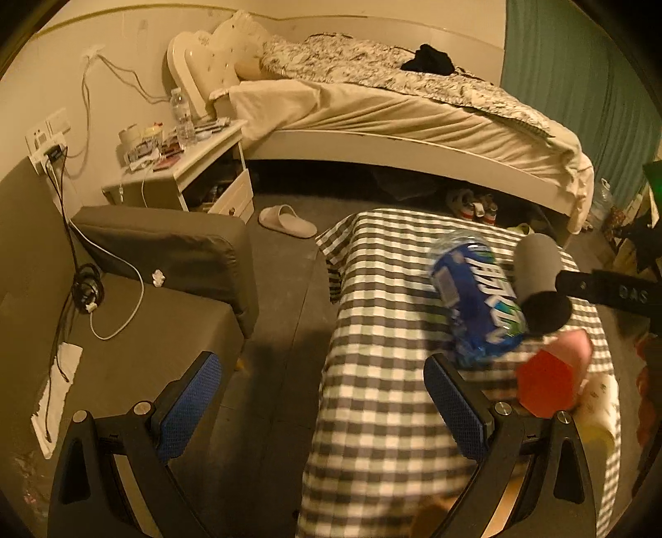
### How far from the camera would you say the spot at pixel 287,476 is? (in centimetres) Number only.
51.7

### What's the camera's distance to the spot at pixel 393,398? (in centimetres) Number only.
17.7

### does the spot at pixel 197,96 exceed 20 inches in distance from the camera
yes

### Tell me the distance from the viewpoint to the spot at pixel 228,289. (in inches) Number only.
18.9

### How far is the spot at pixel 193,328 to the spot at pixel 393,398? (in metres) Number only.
0.403

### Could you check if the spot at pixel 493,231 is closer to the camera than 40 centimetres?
yes

